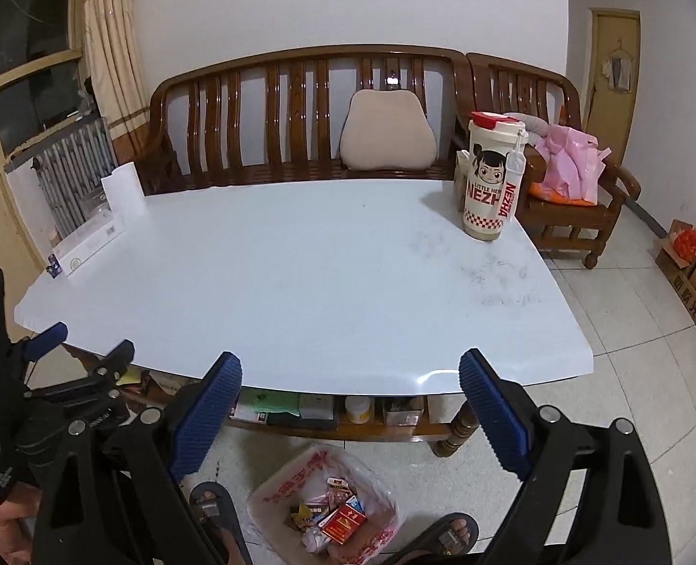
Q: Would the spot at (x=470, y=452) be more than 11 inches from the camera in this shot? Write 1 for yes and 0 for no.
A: 1
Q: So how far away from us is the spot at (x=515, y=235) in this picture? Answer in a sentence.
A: It's roughly 17.6 inches from the lens.
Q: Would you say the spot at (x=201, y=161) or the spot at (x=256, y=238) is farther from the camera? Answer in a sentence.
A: The spot at (x=201, y=161) is the more distant one.
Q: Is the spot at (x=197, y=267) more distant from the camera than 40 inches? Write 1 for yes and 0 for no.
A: 0
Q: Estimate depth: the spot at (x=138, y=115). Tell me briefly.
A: About 43.0 inches.
